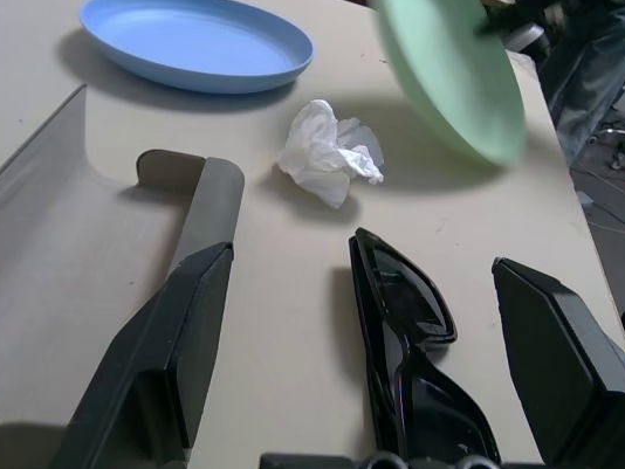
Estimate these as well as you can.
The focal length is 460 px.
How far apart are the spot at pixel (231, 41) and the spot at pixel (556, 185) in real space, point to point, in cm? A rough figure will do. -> 32
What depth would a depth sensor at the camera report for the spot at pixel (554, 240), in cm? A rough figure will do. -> 31
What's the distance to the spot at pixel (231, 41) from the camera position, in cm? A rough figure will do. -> 44
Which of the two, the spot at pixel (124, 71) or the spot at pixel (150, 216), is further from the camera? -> spot at pixel (124, 71)
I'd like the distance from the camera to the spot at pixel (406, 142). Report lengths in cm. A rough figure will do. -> 38
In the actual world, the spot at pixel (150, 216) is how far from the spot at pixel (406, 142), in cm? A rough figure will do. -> 22
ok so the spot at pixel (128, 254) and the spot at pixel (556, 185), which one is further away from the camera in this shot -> spot at pixel (556, 185)
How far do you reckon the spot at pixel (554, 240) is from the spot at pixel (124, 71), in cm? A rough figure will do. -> 34
